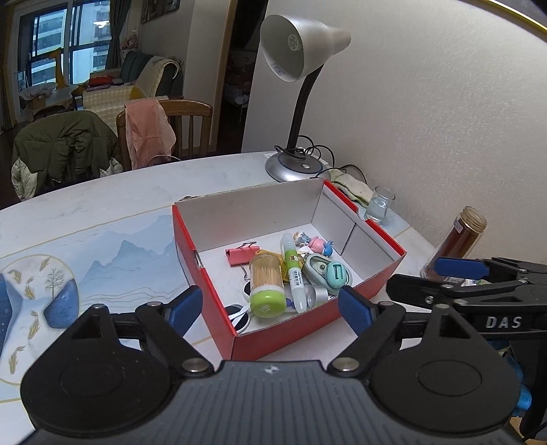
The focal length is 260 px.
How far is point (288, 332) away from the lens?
26.7cm

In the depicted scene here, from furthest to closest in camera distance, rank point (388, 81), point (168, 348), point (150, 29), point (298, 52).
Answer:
point (150, 29) → point (388, 81) → point (298, 52) → point (168, 348)

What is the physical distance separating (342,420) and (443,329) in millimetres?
65

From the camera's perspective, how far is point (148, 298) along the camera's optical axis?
1.087 ft

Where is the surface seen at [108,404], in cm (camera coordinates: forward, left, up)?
(3.8, 3.6, -3.9)

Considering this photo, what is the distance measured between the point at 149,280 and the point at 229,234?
0.15 metres

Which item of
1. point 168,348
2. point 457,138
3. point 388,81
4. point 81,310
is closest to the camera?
point 168,348

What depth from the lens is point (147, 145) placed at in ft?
3.31

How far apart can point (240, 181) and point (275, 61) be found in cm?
29.2

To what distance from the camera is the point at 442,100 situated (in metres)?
0.48

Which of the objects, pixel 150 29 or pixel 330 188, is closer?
pixel 330 188

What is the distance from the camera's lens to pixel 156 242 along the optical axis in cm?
41.3

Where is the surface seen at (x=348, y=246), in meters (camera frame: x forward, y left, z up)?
(0.446, -0.140, -0.033)

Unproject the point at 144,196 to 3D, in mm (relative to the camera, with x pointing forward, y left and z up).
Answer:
(499, 270, 68)

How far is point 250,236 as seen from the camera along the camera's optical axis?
17.97 inches

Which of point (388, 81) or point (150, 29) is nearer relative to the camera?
point (388, 81)

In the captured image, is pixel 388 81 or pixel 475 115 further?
pixel 388 81

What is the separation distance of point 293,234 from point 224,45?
6.408 feet

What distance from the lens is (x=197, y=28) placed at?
1460 millimetres

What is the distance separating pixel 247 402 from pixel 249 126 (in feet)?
4.12

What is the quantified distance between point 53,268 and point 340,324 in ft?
1.58

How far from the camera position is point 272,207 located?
1.445 ft

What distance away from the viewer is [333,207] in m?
0.46
